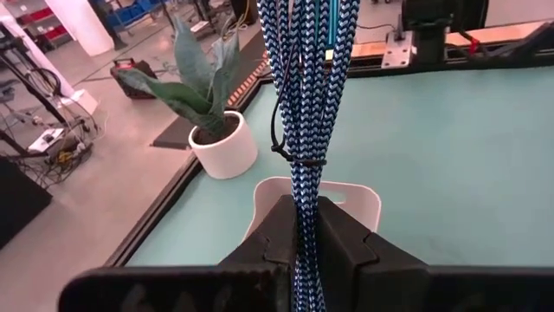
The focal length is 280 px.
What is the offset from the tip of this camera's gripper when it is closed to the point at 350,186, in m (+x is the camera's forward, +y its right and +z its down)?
(0.207, 0.070, 0.013)

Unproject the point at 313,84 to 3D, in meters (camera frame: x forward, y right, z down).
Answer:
(0.087, 0.011, -0.023)

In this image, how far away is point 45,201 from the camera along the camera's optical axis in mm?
2249

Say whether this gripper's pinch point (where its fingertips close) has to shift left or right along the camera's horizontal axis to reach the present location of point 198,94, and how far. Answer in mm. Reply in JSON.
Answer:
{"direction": "left", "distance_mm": 132}

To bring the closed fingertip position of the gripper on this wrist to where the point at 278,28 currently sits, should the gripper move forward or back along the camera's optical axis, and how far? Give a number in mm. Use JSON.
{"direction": "back", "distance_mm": 25}

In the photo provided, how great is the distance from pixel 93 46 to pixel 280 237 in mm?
5325

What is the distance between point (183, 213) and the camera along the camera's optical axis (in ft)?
1.53

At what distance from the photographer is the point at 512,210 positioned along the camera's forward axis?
12.33 inches

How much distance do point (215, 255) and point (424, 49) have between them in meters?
0.53

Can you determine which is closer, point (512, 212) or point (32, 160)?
point (512, 212)

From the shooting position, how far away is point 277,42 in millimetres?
86

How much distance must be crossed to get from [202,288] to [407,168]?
0.42m

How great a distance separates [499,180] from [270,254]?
1.289ft

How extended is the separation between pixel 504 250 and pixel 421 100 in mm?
297

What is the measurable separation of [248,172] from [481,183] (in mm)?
343

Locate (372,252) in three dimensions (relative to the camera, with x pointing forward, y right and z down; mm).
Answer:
(64, 21, 21)

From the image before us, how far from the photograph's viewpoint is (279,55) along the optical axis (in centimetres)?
8.7

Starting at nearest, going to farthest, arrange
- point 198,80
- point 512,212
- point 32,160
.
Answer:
point 512,212, point 198,80, point 32,160

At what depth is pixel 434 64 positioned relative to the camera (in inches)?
21.58

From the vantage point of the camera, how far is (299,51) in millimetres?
87

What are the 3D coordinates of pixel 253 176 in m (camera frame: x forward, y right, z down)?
(0.485, -0.045, 0.030)

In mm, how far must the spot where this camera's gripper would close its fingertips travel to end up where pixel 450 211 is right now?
298

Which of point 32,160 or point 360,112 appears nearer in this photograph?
point 360,112

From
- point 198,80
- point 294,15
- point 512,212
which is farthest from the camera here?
point 198,80

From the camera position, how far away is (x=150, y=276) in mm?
34

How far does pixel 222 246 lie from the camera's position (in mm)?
388

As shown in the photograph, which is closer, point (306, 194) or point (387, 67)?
point (306, 194)
